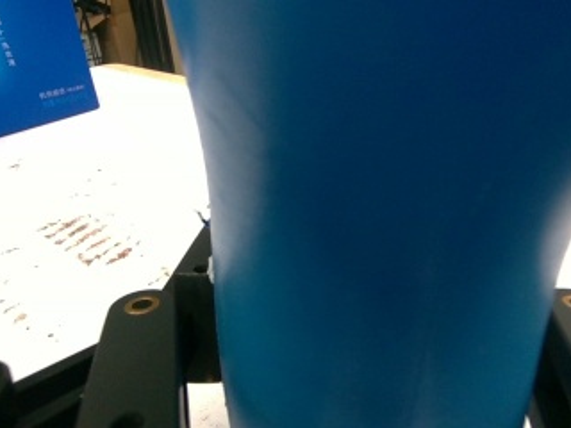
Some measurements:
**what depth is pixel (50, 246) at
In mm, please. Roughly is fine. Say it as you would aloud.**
two hundred thirty-five millimetres

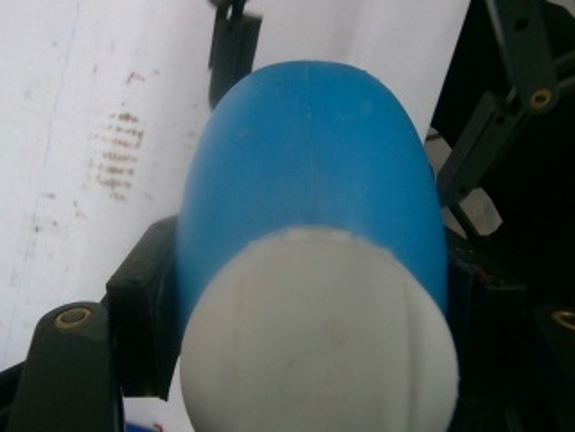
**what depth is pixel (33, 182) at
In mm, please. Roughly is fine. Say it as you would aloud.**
three hundred sixteen millimetres

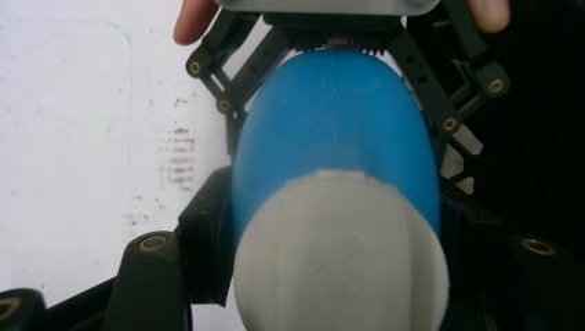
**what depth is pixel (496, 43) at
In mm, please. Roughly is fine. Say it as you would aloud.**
three hundred eighty millimetres

